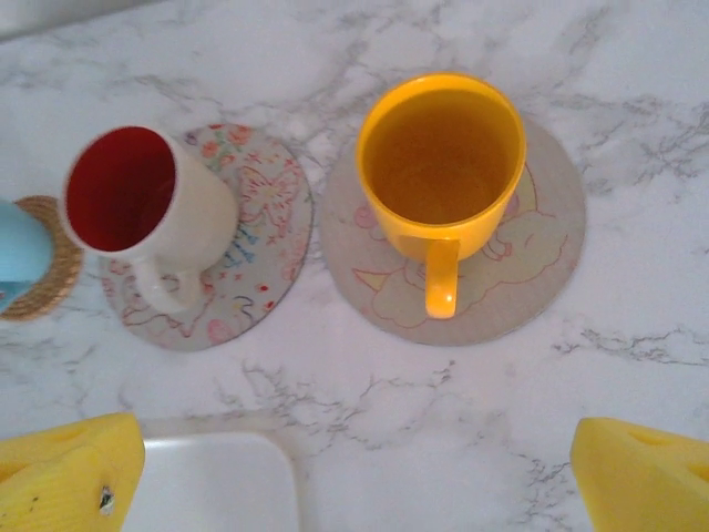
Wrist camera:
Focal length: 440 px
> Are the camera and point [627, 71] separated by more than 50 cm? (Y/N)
N.
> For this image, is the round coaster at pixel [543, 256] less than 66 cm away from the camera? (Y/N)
Y.
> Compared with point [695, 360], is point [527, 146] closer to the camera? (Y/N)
N.
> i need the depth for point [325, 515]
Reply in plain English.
Seen from the camera, point [325, 515] lies at a depth of 28 cm.
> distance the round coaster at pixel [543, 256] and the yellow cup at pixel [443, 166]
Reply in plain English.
The round coaster at pixel [543, 256] and the yellow cup at pixel [443, 166] are 9 cm apart.
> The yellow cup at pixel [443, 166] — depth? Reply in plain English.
Along the camera's viewing axis, the yellow cup at pixel [443, 166] is 30 cm out.
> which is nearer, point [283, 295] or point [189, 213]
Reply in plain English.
Of point [189, 213] and point [283, 295], the one nearer the lens is point [189, 213].
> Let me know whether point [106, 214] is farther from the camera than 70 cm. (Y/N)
N.
